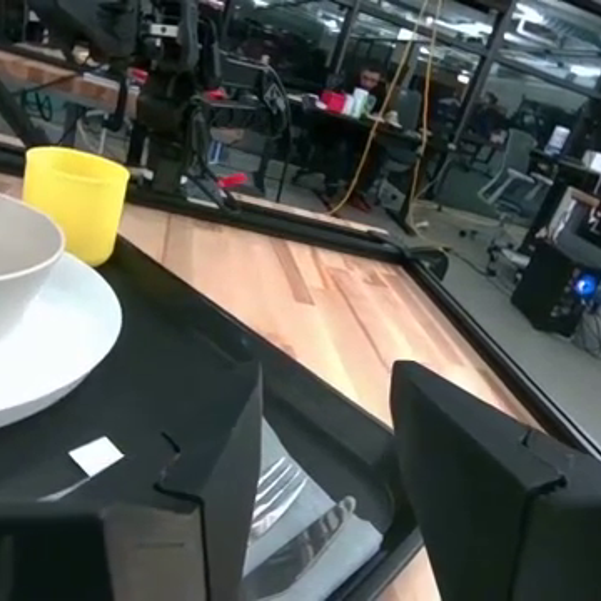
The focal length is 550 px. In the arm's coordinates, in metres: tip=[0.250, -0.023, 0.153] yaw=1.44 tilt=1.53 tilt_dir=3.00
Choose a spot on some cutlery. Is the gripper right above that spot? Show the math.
Cutlery: pixel (274, 498)
Spot straight below the gripper: below the picture
Offset right in the picture: about 0.024 m
Offset up in the picture: about 0.149 m
Picture right, in the arm's axes = (cos(yaw), sin(yaw)) = (cos(1.44), sin(1.44)) = (0.130, 0.991)
Picture up, in the arm's axes = (-sin(yaw), cos(yaw)) = (-0.991, 0.130)
Move = offset right * picture right + offset up * picture up = 0.024 * (0.130, 0.991) + 0.149 * (-0.991, 0.130) = (-0.145, 0.043) m
New position = tip + move = (0.250, -0.023) + (-0.145, 0.043) = (0.105, 0.020) m
Distance to move = sqrt((-0.145)^2 + 0.043^2) = 0.151 m
Lined up (within 0.02 m)? 0.151 >= 0.02, so no
